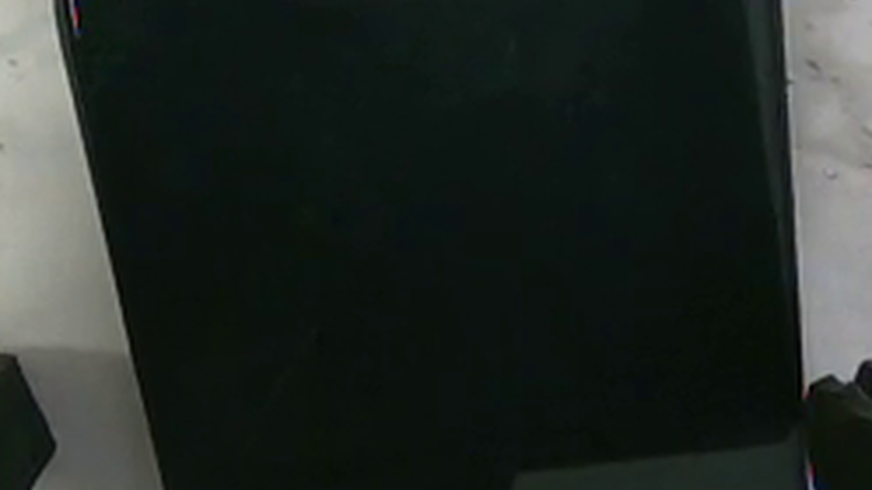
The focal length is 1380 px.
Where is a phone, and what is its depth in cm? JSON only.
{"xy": [432, 106], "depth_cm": 13.9}
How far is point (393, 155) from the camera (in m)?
0.140
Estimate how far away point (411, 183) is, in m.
0.141
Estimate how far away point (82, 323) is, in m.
0.151
